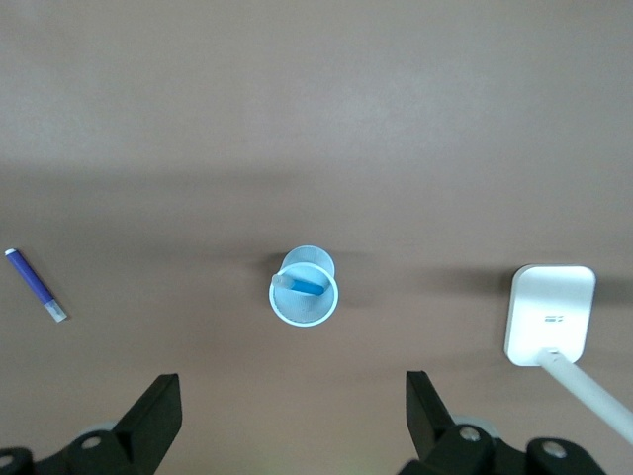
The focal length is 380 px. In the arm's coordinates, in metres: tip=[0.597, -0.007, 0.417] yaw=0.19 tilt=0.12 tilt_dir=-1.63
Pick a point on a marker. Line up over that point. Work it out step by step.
Marker: at (308, 285)
Spot straight below the gripper: (316, 214)
Gap right in the image ≈ -0.014 m
Gap up in the image ≈ -0.106 m
Image right, in the arm's axes = (cos(yaw), sin(yaw)) = (cos(0.19), sin(0.19)) = (0.982, 0.189)
Image up, in the arm's axes = (-sin(yaw), cos(yaw)) = (-0.189, 0.982)
Move = gap right · image right + gap up · image up = -0.014 · (0.982, 0.189) + (-0.106) · (-0.189, 0.982) = (0.006, -0.107) m
New position = tip + move = (0.597, -0.007) + (0.006, -0.107) = (0.603, -0.114) m
Length of the move = √(0.006² + (-0.107)²) = 0.107 m
Lined up before the move (within 0.02 m)? 0.107 ≥ 0.02, so no
